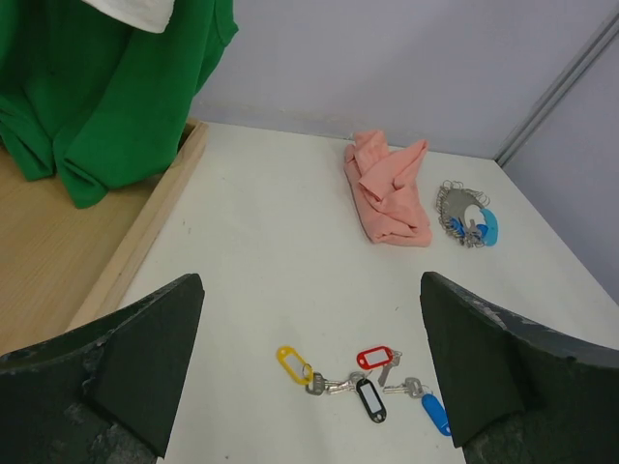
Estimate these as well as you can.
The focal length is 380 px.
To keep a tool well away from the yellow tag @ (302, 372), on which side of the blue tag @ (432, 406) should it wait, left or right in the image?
Right.
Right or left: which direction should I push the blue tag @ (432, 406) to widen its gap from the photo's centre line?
Right.
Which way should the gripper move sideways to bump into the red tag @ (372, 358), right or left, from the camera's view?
Right.
